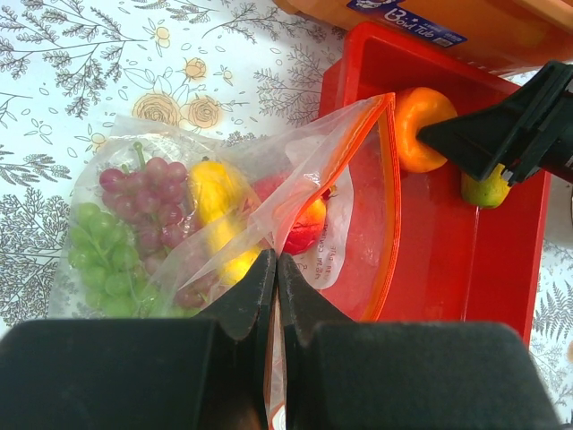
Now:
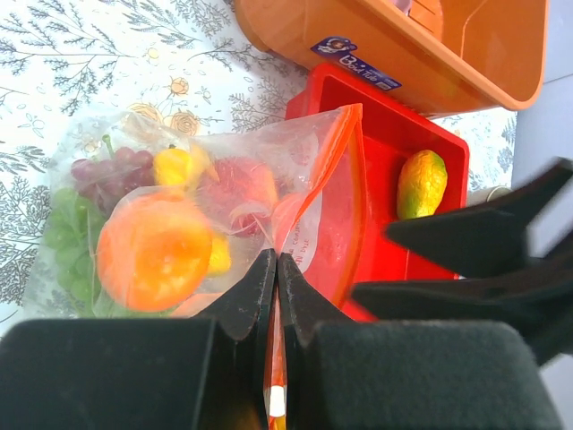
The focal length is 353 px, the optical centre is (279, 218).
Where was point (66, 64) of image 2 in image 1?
[68, 58]
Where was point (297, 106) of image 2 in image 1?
[333, 78]
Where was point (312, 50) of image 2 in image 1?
[349, 7]
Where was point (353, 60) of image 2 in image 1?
[401, 14]
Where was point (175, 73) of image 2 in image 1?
[190, 54]
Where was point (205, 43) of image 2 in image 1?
[222, 13]
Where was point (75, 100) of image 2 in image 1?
[81, 99]
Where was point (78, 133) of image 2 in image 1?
[87, 135]
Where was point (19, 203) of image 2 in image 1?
[34, 216]
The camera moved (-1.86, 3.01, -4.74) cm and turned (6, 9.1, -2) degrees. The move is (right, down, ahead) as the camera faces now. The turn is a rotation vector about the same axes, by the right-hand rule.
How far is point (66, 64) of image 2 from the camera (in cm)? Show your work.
In image 1: (68, 58)
Lens distortion: small
Without the rotation = (68, 58) rotated by (-6, -9.1, 2) degrees = (1, 77)
Disparity in x = 1 - 66 = -65 px
Pixels from centre = 1 - 279 = -278 px
Depth = (focal length × move right - pixels from centre × move ahead) / disparity = (353 × (-1.86) - (-278) × (-4.74)) / (-65) = (-656.58 - 1317.72) / (-65) = -1974.3 / (-65) = 30.4 cm
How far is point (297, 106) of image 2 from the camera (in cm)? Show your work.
In image 1: (333, 78)
Lens distortion: small
Without the rotation = (333, 78) rotated by (-6, -9.1, 2) degrees = (280, 122)
Disparity in x = 280 - 297 = -17 px
Pixels from centre = 280 - 279 = 1 px
Depth = (focal length × move right - pixels from centre × move ahead) / disparity = (353 × (-1.86) - 1 × (-4.74)) / (-17) = (-656.58 - (-4.74)) / (-17) = -651.84 / (-17) = 38.3 cm
